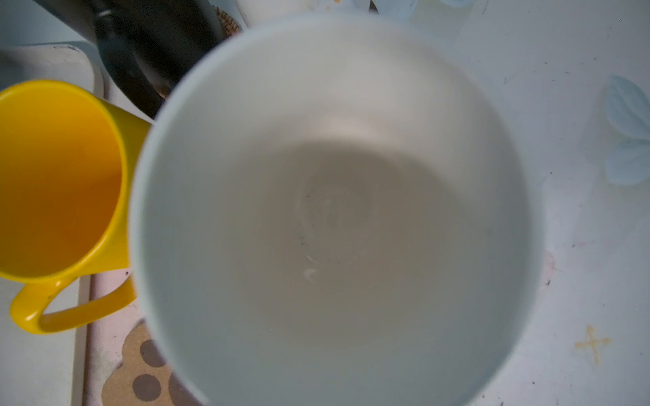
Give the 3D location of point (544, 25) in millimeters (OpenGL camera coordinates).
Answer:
(181, 150, -195)

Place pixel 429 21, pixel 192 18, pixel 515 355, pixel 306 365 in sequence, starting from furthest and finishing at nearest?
pixel 429 21
pixel 515 355
pixel 192 18
pixel 306 365

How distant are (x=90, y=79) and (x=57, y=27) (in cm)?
6.3

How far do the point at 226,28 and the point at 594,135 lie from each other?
0.321 meters

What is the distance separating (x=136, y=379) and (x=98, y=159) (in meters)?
0.168

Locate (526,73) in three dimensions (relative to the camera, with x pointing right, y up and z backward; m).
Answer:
(0.165, 0.110, -0.193)

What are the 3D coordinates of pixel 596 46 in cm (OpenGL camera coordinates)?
(22.2, 13.1, -19.1)

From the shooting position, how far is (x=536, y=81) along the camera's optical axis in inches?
7.57

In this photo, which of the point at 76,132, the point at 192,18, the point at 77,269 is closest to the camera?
the point at 77,269

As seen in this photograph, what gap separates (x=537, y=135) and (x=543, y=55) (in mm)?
65

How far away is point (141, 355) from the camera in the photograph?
0.621 ft

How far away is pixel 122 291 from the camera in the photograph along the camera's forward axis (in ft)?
0.523

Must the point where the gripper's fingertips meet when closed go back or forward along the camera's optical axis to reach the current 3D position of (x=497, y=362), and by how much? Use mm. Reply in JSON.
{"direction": "back", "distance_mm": 43}

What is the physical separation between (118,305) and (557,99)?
14.36 inches

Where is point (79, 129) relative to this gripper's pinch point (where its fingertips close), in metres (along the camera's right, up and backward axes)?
(-0.133, 0.092, -0.028)

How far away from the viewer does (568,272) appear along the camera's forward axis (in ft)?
0.594

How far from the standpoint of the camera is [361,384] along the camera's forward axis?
0.066m

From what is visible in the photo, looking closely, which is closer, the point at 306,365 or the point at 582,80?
the point at 306,365

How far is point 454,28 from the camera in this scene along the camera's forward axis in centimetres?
19.9

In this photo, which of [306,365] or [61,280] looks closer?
[306,365]

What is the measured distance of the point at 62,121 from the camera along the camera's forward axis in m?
0.115

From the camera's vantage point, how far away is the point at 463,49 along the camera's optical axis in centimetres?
19.7

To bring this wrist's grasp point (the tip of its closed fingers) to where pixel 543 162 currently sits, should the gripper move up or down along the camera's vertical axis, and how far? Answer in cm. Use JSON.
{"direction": "up", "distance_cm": 8.9}

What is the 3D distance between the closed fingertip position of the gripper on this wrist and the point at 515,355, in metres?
0.178

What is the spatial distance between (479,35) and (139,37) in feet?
0.830

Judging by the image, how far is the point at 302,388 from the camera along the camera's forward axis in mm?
63

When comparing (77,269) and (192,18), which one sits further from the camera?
(192,18)
